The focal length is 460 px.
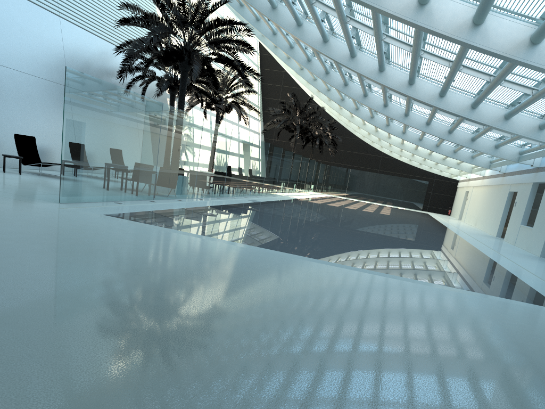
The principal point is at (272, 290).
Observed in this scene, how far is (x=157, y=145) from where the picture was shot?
42.2ft

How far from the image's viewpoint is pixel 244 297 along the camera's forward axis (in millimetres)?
5095

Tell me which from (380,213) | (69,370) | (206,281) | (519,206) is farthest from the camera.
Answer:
(380,213)

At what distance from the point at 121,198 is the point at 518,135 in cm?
1112

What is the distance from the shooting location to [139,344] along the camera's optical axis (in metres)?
3.42

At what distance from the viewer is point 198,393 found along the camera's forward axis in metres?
2.85

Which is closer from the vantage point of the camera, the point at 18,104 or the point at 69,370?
the point at 69,370

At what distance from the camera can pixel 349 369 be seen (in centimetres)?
361

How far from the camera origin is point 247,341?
3847 mm

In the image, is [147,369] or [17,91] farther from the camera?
[17,91]

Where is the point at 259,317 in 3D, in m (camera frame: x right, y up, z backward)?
(-0.12, -0.26, -4.50)

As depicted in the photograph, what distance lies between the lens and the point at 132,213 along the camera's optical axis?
10345mm

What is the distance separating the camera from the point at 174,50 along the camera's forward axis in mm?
14939

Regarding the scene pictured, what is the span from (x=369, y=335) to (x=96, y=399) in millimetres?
2726

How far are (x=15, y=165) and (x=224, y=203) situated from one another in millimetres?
7164

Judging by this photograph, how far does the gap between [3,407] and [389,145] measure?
37103 mm

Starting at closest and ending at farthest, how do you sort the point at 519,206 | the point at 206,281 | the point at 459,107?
the point at 206,281 < the point at 459,107 < the point at 519,206

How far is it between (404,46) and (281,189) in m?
17.2

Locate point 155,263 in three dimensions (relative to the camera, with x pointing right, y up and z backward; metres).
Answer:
(-1.50, 0.34, -5.92)

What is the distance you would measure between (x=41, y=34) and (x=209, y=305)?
17.5m

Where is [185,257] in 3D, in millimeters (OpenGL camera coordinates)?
(-1235, 474, -6587)

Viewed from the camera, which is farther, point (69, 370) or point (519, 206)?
point (519, 206)

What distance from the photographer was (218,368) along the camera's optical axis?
325cm
